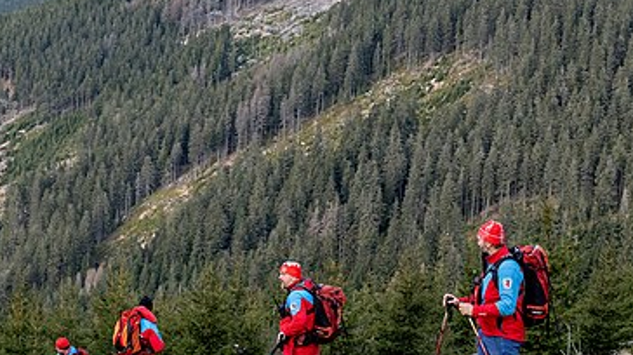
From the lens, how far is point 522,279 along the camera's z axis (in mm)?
13311

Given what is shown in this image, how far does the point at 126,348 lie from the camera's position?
17.1 m

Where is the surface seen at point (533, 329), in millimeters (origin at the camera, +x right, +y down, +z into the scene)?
(8452, 5959, 36457)

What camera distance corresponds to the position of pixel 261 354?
40.0 m

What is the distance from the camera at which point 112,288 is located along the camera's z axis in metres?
49.1

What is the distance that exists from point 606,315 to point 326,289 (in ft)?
92.4

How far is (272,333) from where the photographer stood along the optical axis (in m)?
48.9

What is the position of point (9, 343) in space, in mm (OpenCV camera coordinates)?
(-14539, 7883, 42461)

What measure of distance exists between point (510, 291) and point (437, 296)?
3023 cm

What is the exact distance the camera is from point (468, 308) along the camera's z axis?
1351 centimetres

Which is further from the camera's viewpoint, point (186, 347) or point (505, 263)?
point (186, 347)

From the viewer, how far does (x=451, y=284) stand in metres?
78.0

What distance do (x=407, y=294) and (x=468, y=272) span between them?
249 inches

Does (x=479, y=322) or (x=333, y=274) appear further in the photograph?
(x=333, y=274)

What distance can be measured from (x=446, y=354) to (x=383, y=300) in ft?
15.3

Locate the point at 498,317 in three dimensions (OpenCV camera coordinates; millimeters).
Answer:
(2680, 2073, 13741)

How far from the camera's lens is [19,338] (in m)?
42.7

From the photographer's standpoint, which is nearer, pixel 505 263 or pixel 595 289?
pixel 505 263

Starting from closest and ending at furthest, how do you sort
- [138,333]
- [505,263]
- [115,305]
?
1. [505,263]
2. [138,333]
3. [115,305]

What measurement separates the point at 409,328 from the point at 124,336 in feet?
79.1

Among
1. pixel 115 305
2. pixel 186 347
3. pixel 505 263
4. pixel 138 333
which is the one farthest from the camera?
pixel 115 305

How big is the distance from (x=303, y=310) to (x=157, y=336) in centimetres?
362

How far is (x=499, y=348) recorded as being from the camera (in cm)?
1375
